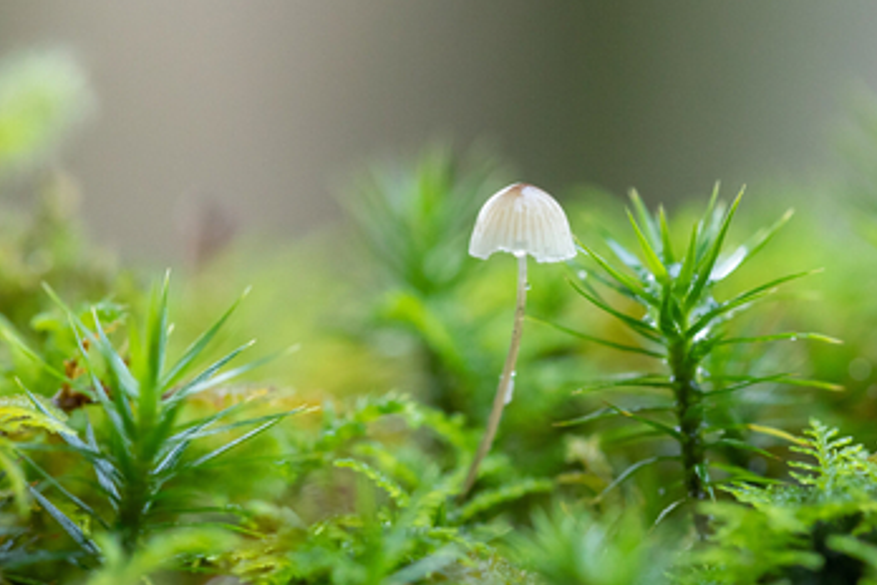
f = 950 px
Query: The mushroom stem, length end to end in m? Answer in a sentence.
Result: In the real world, the longest dimension of the mushroom stem is about 0.023 meters.
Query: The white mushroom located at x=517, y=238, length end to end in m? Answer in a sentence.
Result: In the real world, the longest dimension of the white mushroom located at x=517, y=238 is about 0.027 meters.
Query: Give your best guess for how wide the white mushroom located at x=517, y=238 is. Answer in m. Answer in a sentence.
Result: The true width of the white mushroom located at x=517, y=238 is 0.009 meters.
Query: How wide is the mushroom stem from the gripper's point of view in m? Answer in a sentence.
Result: Edge to edge, the mushroom stem spans 0.001 meters.
